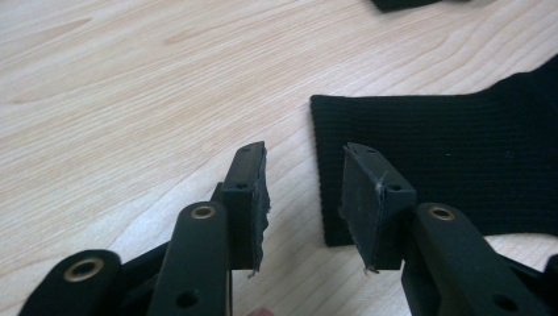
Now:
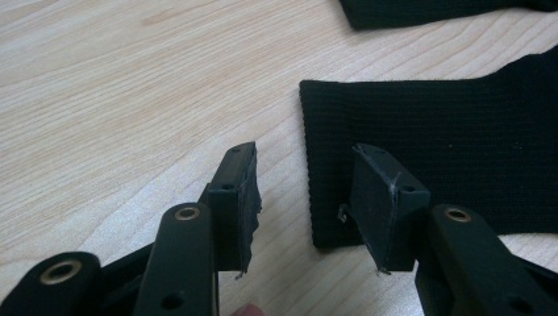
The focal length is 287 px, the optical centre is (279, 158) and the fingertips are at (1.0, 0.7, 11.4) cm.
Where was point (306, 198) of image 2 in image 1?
[318, 201]
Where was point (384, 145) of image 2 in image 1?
[387, 153]
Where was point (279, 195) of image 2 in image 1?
[293, 198]
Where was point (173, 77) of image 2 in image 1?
[193, 91]
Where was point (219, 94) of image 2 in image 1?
[236, 107]
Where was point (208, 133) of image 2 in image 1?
[227, 142]
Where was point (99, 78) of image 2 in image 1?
[125, 92]
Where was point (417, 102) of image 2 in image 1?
[417, 115]
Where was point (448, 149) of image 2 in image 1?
[445, 157]
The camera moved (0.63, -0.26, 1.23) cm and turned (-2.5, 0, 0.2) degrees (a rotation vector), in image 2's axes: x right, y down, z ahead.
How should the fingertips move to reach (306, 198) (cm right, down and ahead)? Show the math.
Match in image 1: (318, 201)
Lens distortion: small
Without the rotation = (318, 201) rotated by (2.5, 0, -0.2) degrees = (318, 188)
Shift in x = 318 - 306 = 12 px
Pixels from centre = 318 - 279 = 39 px
Depth = (focal length * move right - pixels from centre * move ahead) / shift = (287 * 0.63 - 39 * 1.23) / 12 = (180.81 - 47.97) / 12 = 132.84 / 12 = 11.1 cm
Right of the camera = (x - centre x) * depth / focal length = (306 - 279) * 11.1 / 287 = 1.0 cm
Down from the camera = (y - centre y) * depth / focal length = (198 - 158) * 11.1 / 287 = 1.5 cm
Offset = (right, down, depth) - fingertips = (1.0, 1.5, 11.1) - (1.0, 0.7, 11.4) = (0.0, 0.8, -0.3) cm
If I closed now, would that point be between the fingertips? yes
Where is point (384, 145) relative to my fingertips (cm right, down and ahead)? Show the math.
Match in image 1: (387, 153)
Lens distortion: small
Without the rotation = (387, 153) rotated by (2.5, 0, -0.2) degrees = (387, 140)
Shift in y = 140 - 145 = -5 px, too small to triangulate
Estimated depth ≈ 12.3 cm
Right of the camera = (x - centre x) * depth / focal length = (384 - 279) * 12.3 / 287 = 4.5 cm
Down from the camera = (y - centre y) * depth / focal length = (145 - 158) * 12.3 / 287 = -0.6 cm
Offset = (right, down, depth) - fingertips = (4.5, -0.6, 12.3) - (1.0, 0.7, 11.4) = (3.5, -1.3, 0.9) cm
If I closed now, would that point be between the fingertips? maybe
